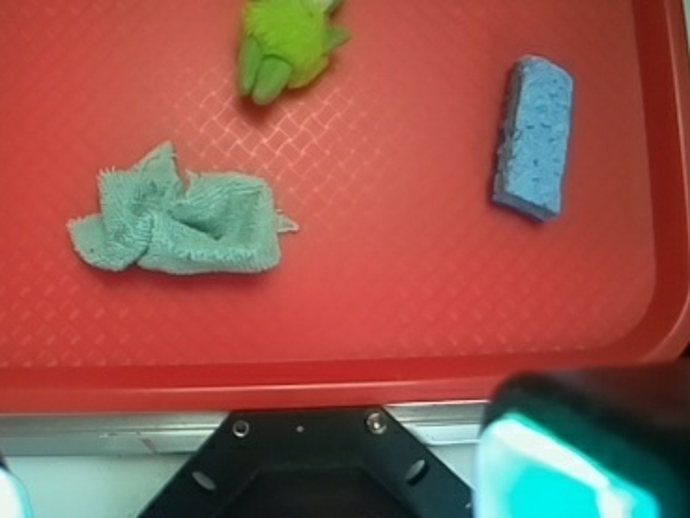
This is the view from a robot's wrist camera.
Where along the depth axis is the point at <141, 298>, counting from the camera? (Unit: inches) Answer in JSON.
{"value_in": 11.1}
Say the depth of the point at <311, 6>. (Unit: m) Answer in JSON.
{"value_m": 0.279}
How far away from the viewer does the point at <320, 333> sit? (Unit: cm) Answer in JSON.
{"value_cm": 29.3}
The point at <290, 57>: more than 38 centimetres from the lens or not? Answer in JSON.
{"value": false}
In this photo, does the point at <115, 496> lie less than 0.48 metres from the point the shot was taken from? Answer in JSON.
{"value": true}
